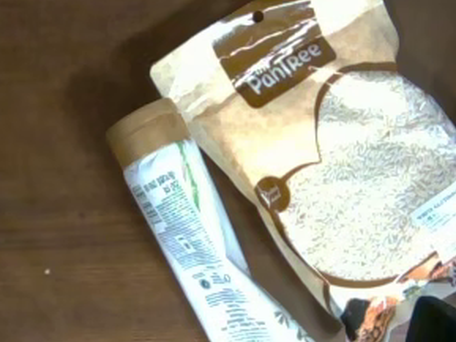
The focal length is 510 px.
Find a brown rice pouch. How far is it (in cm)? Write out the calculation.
Location: (333, 141)
Edge pixels: (245, 6), (452, 291)
Apparent size = sqrt((452 - 245)**2 + (291 - 6)**2) = 352 px
Physical size ~ 22.4 cm
Distance = focal length * physical size / apparent size = 510 * 22.4 / 352 = 32.5 cm
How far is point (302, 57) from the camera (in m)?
0.34
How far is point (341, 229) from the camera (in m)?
0.32
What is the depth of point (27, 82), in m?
0.35
